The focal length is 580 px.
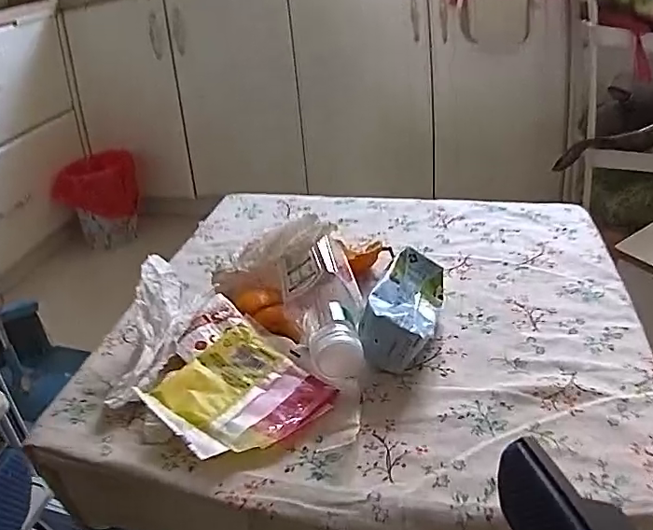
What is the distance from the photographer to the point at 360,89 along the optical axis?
1528 millimetres

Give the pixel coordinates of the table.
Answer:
[526, 371]

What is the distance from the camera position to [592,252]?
1.634ft

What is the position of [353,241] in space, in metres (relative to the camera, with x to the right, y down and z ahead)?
(0.027, -0.024, 0.591)

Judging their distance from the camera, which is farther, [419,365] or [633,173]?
[633,173]

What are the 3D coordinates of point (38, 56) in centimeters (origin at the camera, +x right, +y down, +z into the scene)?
(-86.9, -65.8, 153.2)

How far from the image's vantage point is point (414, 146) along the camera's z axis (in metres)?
1.563

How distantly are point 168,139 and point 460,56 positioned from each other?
91.5cm

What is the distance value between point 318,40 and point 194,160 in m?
0.549

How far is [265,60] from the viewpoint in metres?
1.549

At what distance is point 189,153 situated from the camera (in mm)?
1732

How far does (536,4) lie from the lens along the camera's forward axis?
1302 mm

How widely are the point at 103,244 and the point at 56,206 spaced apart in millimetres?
193

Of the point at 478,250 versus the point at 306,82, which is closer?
the point at 478,250

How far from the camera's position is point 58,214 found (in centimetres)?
165.7

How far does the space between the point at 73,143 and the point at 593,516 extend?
6.274ft

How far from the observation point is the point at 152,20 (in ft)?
5.108

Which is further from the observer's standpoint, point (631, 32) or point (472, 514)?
point (631, 32)
